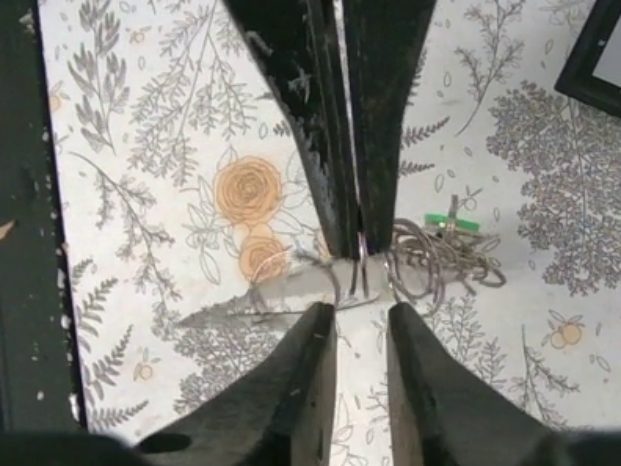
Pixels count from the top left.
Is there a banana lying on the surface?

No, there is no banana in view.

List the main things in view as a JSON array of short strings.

["gripper fingers", "black tapered object", "tangled thin cord or wire", "small green piece", "flat grey pointed shape", "white surface with a plant print"]

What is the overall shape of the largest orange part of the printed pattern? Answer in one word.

Round

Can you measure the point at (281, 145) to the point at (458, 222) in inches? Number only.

4.3

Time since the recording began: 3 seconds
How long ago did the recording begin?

3 seconds ago

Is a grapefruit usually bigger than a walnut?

Yes, a grapefruit is usually much bigger than a walnut.

